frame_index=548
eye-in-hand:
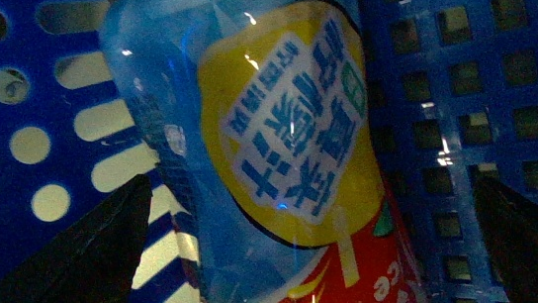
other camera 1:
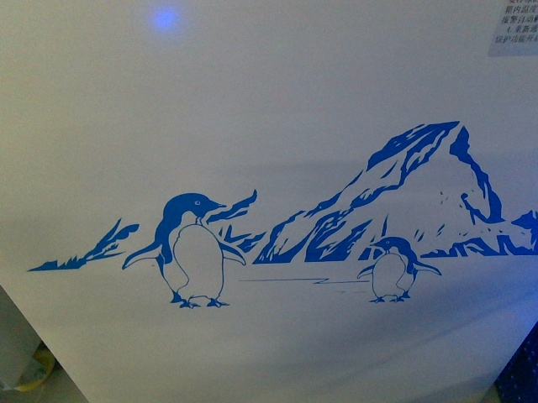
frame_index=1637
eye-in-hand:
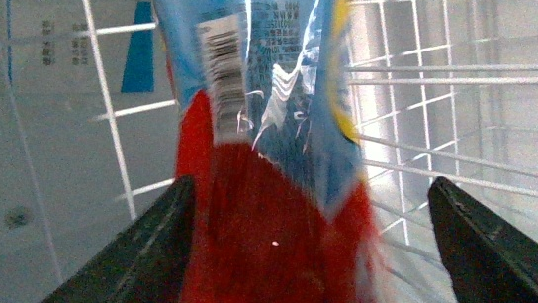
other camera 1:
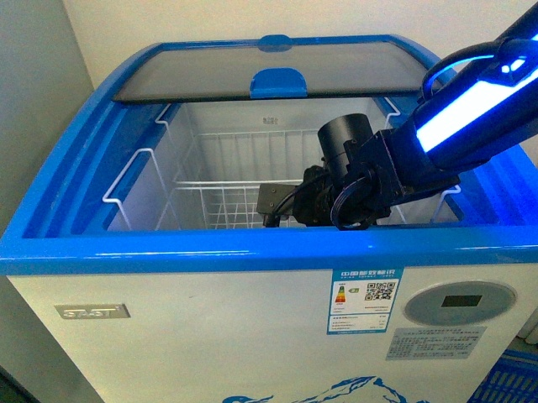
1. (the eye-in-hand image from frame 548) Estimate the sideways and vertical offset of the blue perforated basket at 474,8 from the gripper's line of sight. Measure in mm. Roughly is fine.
47 mm right, 38 mm up.
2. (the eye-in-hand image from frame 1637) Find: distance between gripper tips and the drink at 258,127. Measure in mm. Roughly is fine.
21 mm.
